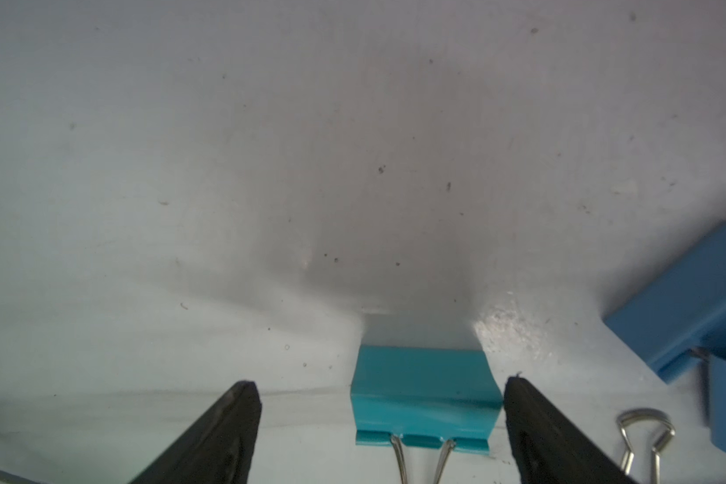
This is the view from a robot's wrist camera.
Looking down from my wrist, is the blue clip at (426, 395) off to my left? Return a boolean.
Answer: False
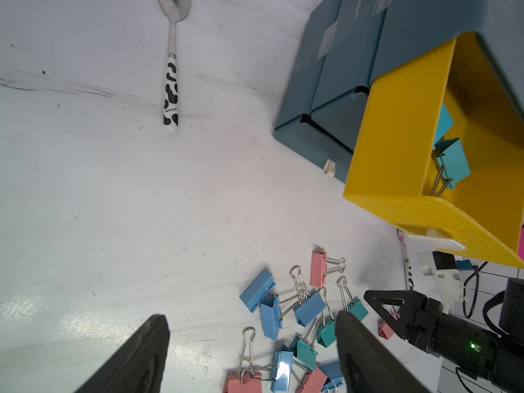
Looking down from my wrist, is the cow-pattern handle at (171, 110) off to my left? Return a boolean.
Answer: True
